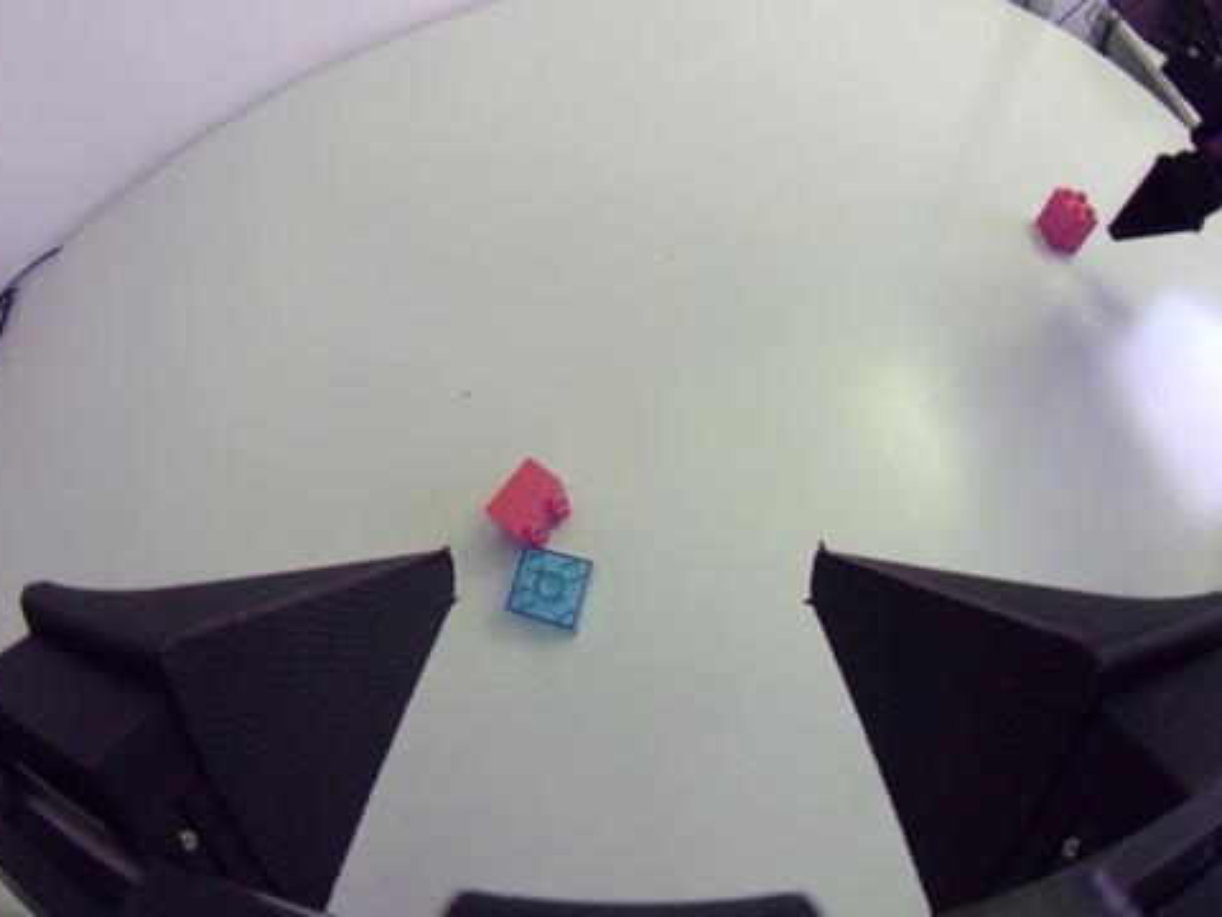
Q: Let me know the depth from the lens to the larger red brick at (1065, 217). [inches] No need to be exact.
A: 13 inches
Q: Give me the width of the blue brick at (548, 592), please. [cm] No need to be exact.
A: 3 centimetres
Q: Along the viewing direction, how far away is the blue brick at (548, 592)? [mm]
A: 239 millimetres
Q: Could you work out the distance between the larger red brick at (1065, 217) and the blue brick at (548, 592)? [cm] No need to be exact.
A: 43 centimetres
